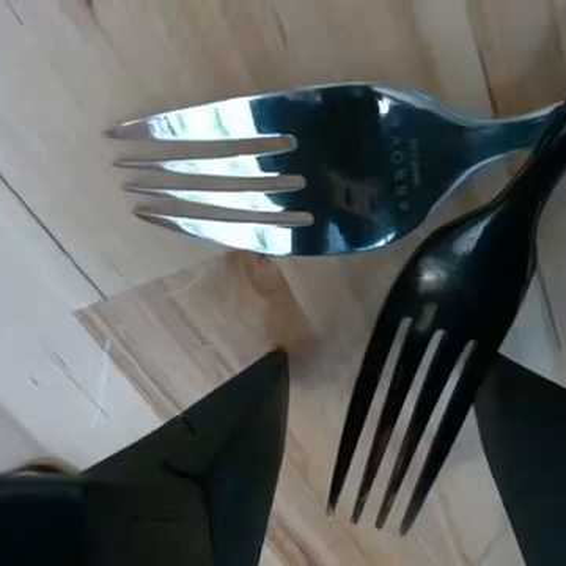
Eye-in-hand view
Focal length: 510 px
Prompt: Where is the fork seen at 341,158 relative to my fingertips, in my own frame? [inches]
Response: Left 0.4 inches, up 1.9 inches, back 0.9 inches

